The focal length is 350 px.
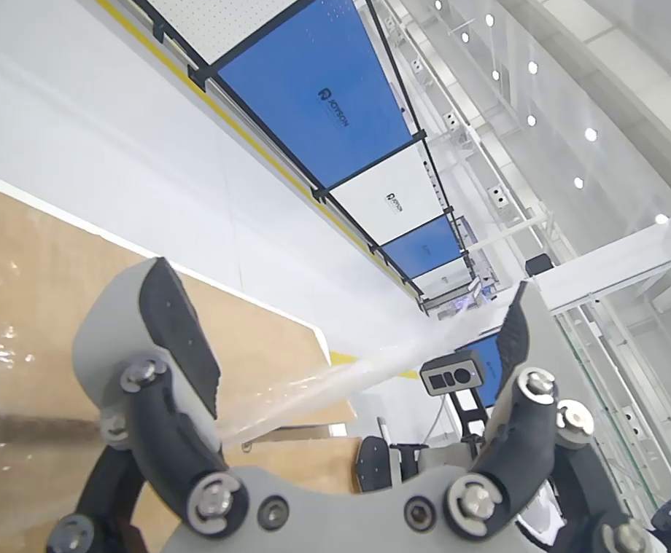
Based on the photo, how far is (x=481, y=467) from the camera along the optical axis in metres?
0.069

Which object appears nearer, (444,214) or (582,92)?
(444,214)

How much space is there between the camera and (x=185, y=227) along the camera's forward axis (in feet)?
5.079

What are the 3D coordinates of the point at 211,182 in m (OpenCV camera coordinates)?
(-0.674, -0.512, 1.887)

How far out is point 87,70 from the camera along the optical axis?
1365 mm

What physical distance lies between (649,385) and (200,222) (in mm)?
8262

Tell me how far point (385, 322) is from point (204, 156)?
101.84 inches

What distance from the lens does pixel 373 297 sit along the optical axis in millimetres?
3878

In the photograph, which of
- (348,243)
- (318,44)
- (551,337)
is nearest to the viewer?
(551,337)

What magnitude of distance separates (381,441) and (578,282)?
649.3cm

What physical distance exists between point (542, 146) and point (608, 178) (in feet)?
4.930

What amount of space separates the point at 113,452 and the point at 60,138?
144.8cm

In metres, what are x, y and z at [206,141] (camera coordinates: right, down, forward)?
(-0.751, -0.784, 2.005)

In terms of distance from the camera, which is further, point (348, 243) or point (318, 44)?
point (348, 243)

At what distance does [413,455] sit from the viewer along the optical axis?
34.1 cm

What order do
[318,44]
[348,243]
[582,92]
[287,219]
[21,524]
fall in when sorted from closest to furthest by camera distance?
[21,524], [318,44], [287,219], [348,243], [582,92]

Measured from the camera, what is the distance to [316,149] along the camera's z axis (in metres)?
2.939

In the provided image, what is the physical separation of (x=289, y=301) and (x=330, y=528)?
2.127m

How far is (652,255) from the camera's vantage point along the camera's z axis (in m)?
5.143

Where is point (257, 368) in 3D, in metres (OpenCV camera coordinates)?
(-0.062, 0.074, 0.284)

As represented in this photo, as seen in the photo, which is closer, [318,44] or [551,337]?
[551,337]

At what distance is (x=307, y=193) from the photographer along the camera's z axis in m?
3.262

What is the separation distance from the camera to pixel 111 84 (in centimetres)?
146.1
